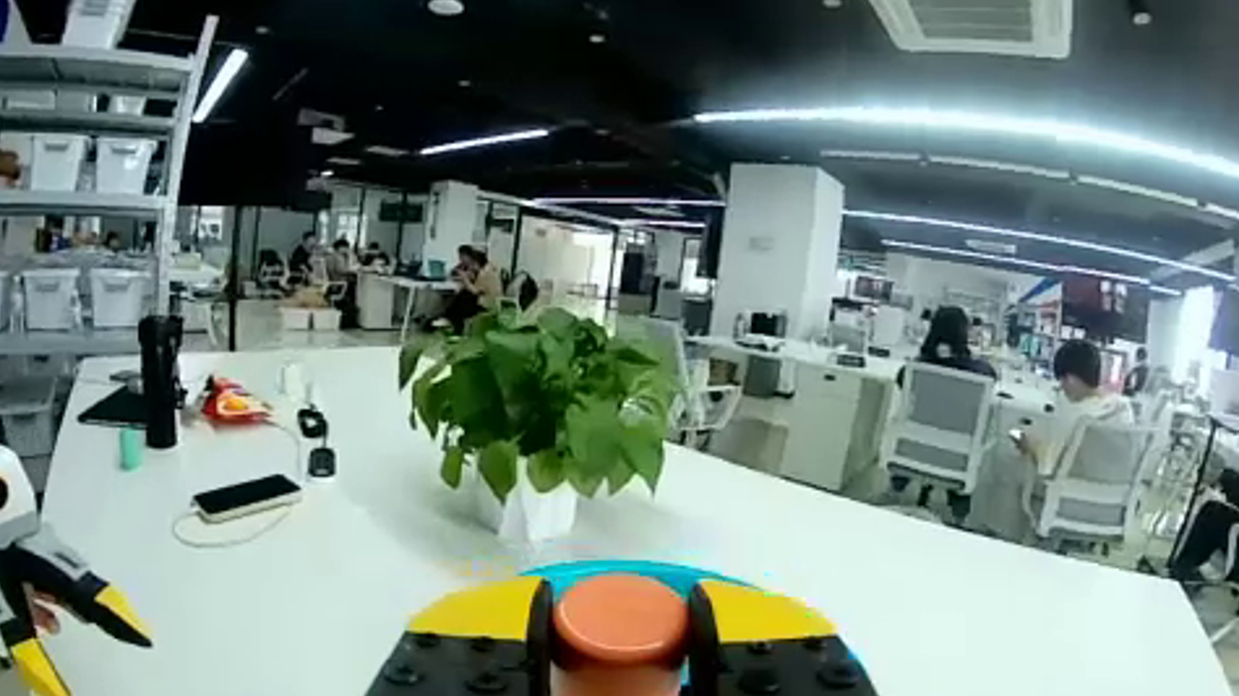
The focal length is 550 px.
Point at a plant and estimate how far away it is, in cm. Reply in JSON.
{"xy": [546, 392], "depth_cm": 62.7}
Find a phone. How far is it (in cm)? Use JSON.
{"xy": [269, 493], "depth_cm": 65.0}
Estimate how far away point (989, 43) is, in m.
1.835
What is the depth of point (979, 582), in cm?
60.8
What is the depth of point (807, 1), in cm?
233.4
